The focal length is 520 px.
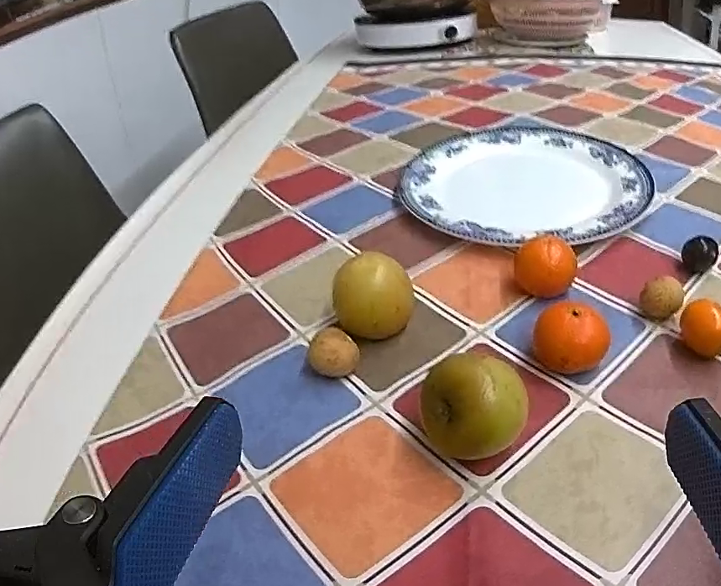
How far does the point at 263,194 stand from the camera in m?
0.482

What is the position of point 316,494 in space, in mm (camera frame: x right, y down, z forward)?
(-23, 93, 229)

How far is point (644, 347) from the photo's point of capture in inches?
10.17

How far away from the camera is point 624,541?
177 mm

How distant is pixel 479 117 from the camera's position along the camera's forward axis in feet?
1.858

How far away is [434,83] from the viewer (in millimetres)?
704

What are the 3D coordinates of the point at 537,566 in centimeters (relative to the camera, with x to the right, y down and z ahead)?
(6.6, 11.3, 18.0)

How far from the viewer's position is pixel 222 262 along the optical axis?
1.312ft

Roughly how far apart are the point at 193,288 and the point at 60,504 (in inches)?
7.47

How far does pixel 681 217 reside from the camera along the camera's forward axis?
1.142 ft

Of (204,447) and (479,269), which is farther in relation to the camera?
(479,269)

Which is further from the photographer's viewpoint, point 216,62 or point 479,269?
point 216,62

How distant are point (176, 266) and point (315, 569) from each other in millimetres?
278

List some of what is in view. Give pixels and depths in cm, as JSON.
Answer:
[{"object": "blue-rimmed white plate", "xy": [525, 190], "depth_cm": 41.2}, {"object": "checkered cloth", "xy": [475, 534], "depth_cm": 19.8}, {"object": "cooker", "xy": [413, 31], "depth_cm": 84.5}]

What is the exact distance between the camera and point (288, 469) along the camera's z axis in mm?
241

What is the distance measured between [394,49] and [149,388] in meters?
0.846

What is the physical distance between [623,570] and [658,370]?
0.391 ft

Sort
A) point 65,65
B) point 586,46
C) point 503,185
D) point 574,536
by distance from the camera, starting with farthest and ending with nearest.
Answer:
1. point 65,65
2. point 586,46
3. point 503,185
4. point 574,536
